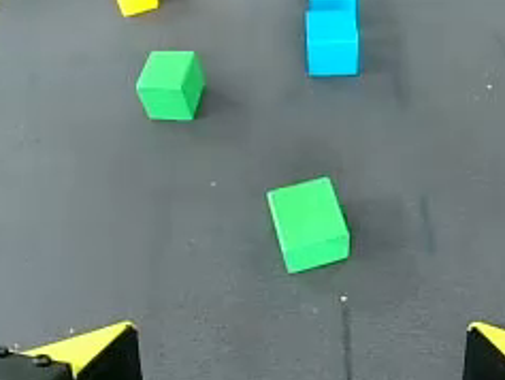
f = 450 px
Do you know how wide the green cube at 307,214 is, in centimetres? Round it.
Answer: approximately 3 cm
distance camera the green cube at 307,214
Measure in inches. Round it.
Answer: approximately 8 in
